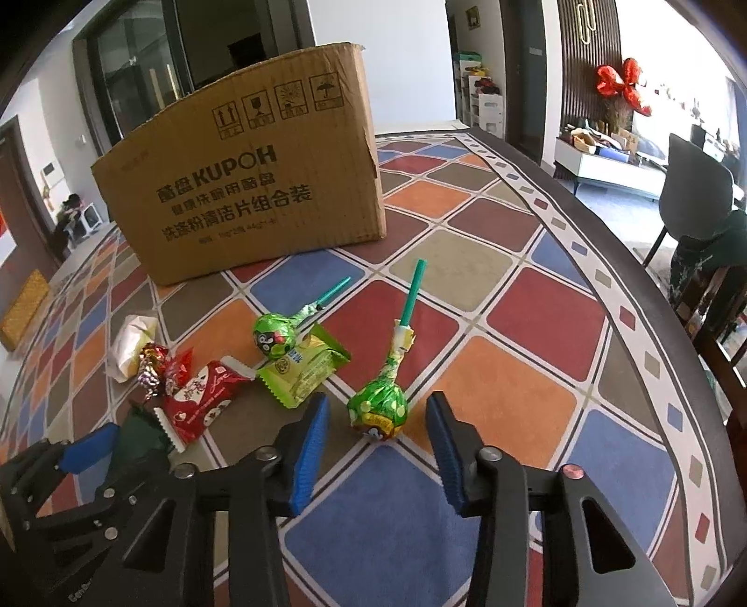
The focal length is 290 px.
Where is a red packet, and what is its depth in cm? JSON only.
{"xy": [193, 407], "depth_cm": 12.1}
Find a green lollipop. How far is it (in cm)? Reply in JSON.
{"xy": [273, 331], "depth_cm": 14.1}
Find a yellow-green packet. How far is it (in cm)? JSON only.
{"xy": [294, 376], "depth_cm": 13.3}
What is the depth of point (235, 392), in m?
0.14
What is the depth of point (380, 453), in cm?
11.6
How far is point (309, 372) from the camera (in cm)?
13.4
